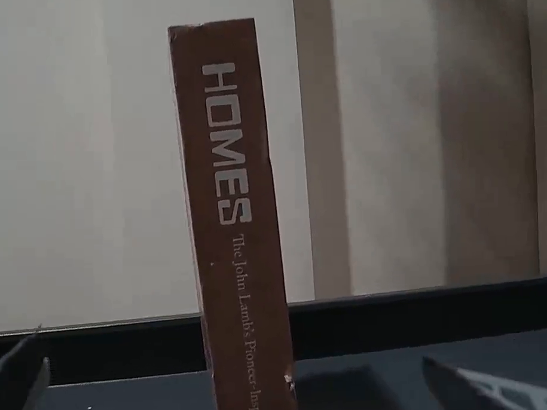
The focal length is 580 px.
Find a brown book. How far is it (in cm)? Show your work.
Position in the image: (217, 79)
Opposite edges: (200, 292), (283, 282)
Span in the image = √((283 - 200)² + (292 - 282)²) = 84 px
Real span ≈ 4.1 cm
Depth = focal length × real span / span in the image = 580 × 4.1 / 84 = 28.3 cm
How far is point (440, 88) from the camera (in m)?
1.760
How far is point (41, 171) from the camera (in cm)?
165.3
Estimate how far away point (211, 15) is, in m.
1.481
